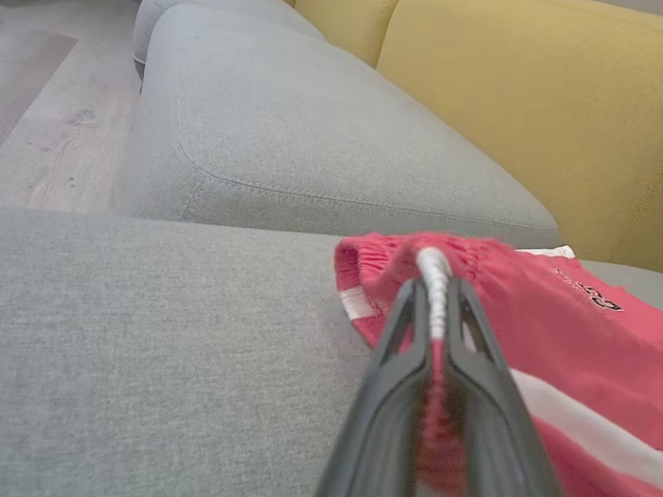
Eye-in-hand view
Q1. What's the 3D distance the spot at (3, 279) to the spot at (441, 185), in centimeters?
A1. Close to 46cm.

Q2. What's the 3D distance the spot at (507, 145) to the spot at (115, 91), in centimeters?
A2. Close to 124cm.

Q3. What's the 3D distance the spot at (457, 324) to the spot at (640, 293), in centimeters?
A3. Close to 44cm.

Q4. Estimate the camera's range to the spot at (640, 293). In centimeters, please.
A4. Around 42cm.

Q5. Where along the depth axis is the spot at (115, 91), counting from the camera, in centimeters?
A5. It's about 157cm away.

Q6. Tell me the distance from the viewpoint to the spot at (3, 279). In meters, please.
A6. The spot at (3, 279) sits about 0.22m away.

